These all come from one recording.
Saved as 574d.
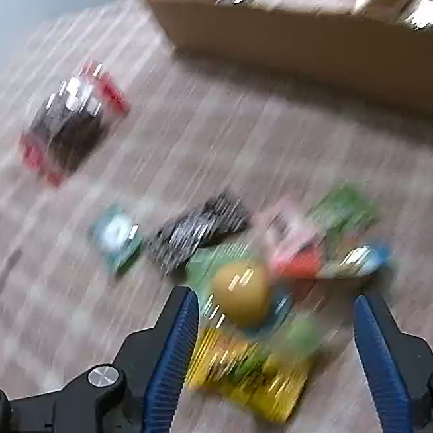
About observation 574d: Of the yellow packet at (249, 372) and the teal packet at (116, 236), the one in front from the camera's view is the yellow packet.
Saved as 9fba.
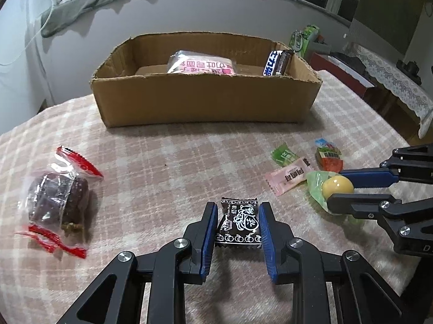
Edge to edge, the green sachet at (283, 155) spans 2 cm.
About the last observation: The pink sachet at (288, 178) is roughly 2 cm across.
